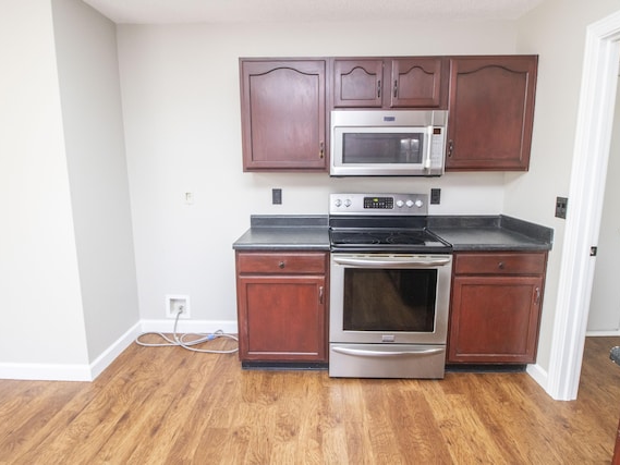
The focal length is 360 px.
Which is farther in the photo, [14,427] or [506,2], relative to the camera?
[506,2]

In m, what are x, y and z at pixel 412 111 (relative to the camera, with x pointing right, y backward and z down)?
(0.65, -2.29, -0.77)

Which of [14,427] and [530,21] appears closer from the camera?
[14,427]

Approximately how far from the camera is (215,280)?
289 centimetres

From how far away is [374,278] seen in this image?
2214mm

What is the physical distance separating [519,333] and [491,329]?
17cm

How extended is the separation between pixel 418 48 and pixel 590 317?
248 centimetres

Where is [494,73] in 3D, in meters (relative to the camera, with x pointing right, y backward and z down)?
(1.16, -2.27, -1.00)

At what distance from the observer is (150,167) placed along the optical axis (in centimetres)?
275

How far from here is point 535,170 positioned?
2.33m

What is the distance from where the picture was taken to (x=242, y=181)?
9.02ft

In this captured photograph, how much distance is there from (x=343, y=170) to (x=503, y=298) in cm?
128

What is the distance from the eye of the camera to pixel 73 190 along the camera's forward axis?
2.13 metres

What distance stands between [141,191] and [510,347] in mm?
2816

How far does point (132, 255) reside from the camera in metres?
2.85

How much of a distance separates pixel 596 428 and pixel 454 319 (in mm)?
844

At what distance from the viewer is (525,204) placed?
2447 mm

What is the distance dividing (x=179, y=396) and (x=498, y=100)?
2.69 metres

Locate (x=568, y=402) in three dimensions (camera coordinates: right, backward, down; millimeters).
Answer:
(1491, -2092, 980)

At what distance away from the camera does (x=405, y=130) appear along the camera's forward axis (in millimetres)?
2304
